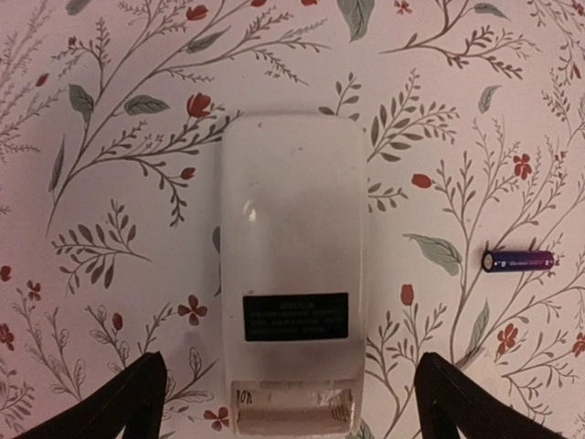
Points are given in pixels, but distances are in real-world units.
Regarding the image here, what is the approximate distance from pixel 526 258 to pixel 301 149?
117 millimetres

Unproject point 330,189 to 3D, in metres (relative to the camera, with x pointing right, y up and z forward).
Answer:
(0.014, 0.009, 0.108)

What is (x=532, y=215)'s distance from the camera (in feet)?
0.415

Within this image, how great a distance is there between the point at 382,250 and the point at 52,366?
0.588 ft

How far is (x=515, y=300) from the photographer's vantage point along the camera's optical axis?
0.409 feet

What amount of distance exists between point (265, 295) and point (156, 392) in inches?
2.03

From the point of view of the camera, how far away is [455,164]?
0.127 m

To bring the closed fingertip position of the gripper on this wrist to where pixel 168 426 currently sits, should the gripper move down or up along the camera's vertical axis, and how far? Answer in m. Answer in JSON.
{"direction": "down", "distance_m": 0.050}

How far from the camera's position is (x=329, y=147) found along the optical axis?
0.109 meters

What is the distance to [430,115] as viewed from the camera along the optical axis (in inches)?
5.03

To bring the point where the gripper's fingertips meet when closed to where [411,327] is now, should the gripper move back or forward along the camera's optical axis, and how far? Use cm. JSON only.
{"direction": "forward", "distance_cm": 3.1}

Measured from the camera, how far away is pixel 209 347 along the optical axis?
123mm

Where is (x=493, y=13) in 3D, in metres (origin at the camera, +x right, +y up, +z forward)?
(0.121, 0.120, 0.131)

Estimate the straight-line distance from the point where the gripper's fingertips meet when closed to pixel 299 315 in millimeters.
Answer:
22

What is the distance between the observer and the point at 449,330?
12.4 centimetres

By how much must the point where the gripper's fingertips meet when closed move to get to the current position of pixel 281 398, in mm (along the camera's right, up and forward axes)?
(-4, -23, 22)

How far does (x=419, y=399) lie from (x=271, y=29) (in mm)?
165

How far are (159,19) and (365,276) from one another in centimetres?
15.5

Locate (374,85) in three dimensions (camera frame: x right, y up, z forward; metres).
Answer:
(0.038, 0.058, 0.128)

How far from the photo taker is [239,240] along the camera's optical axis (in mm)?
107

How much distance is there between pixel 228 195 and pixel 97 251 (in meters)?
0.072

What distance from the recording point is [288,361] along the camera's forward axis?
10.5cm
